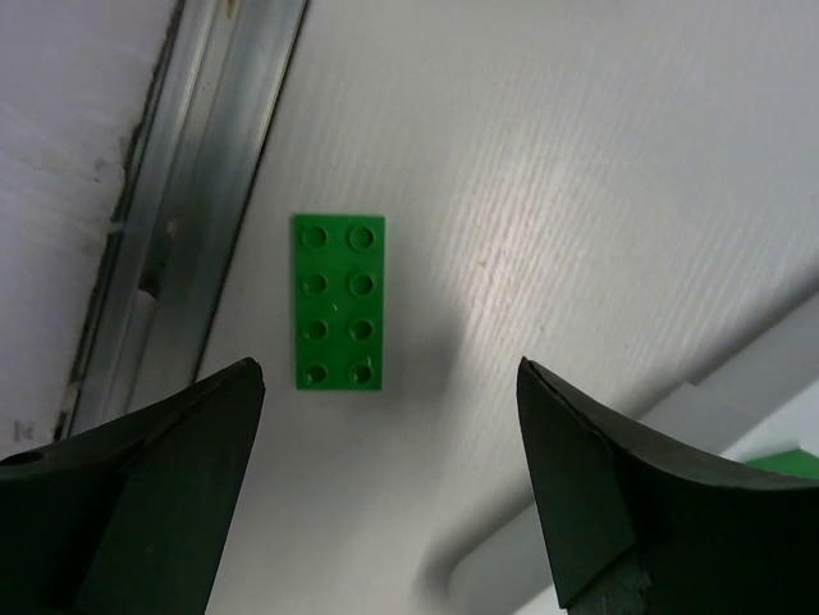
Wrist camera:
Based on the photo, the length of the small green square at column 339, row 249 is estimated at 62 mm.
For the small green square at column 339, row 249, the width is 31 mm.
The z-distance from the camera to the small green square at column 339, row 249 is 175 mm.
